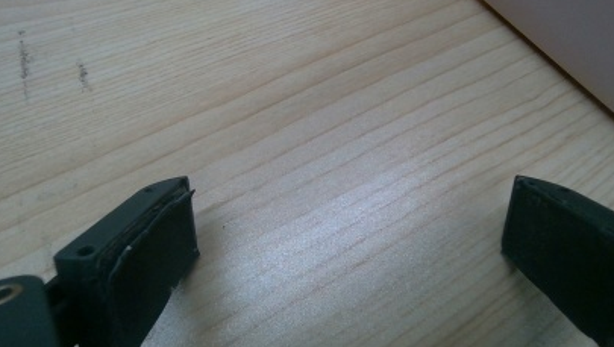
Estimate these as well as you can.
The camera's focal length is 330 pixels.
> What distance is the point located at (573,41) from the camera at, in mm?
122mm
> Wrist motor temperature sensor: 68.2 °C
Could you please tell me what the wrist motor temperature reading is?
It is 68.2 °C.
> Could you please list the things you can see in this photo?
I can see a light wood-grain surface, two dark gripper fingers, and part of a plain pinkish-grey object.
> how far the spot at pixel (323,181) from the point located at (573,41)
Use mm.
110mm
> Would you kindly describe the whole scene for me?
The camera looks down at a pale wooden surface with visible grain, a soft patch of reflected light and a couple of dark scuff marks. Two black gripper fingers reach in from the lower left and lower right, with nothing held between them. Part of a smooth, pinkish-grey object shows in the upper right corner.
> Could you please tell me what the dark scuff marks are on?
On the light wooden surface.
